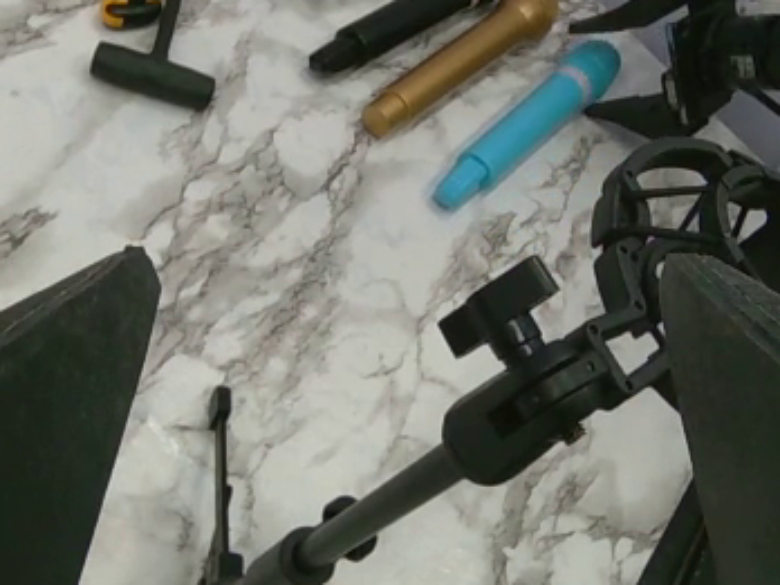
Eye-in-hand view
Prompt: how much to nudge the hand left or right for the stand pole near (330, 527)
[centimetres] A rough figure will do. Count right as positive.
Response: -3

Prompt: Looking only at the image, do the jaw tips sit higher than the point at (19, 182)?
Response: no

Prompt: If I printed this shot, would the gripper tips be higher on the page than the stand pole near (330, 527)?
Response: yes

